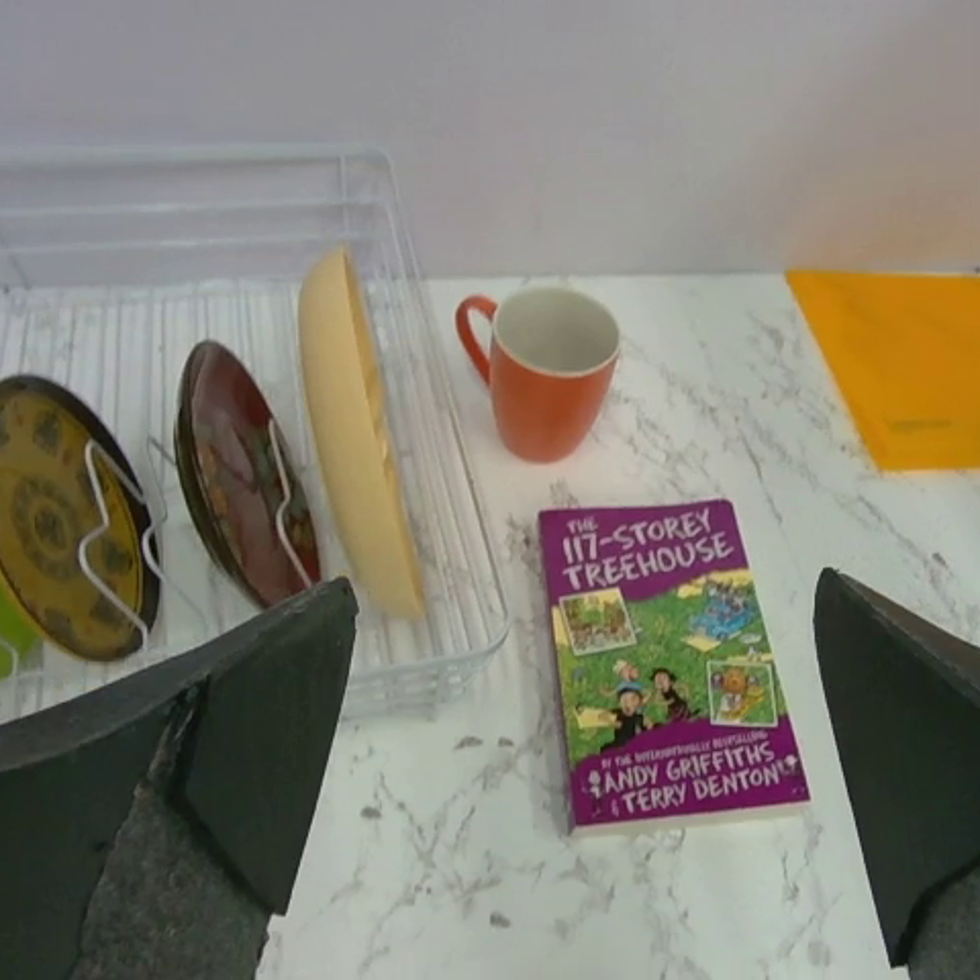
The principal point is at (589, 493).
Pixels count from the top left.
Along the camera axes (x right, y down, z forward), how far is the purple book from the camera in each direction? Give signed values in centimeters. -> 4.7, 9.8, 46.6
